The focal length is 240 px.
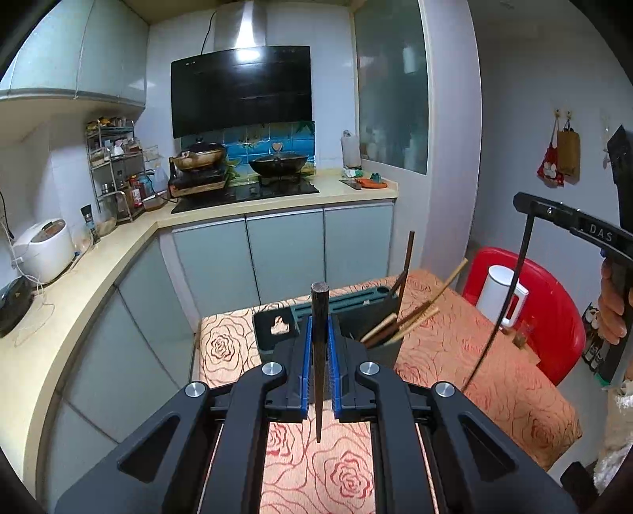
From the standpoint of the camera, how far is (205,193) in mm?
1225

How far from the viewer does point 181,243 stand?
1024mm

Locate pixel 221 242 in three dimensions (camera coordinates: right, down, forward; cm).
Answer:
(-43.8, -9.3, 107.6)

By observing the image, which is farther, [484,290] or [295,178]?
[295,178]

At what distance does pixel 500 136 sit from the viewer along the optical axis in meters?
1.484

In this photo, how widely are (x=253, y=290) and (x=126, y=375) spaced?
2.603ft

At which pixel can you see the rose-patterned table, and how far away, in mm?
[455, 348], 430 mm

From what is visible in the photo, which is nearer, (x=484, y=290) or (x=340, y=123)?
(x=484, y=290)

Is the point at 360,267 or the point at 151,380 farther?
the point at 360,267

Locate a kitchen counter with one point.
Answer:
(99, 257)

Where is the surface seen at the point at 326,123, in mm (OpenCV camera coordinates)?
(68, -913, 1419)

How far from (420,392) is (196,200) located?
132.1cm

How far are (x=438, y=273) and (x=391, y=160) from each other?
635 millimetres

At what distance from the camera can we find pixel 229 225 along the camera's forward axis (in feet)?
3.439

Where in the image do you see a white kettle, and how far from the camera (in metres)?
[499,295], 0.674 metres

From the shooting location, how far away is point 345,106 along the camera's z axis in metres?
1.386

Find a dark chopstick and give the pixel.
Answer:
(319, 356)

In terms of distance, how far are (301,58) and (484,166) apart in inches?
73.07

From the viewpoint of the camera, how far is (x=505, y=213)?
169.1 centimetres

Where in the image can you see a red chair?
(554, 301)

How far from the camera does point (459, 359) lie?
0.406 meters

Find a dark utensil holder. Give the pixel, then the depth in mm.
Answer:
[380,312], 349 mm

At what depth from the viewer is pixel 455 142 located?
2.667ft
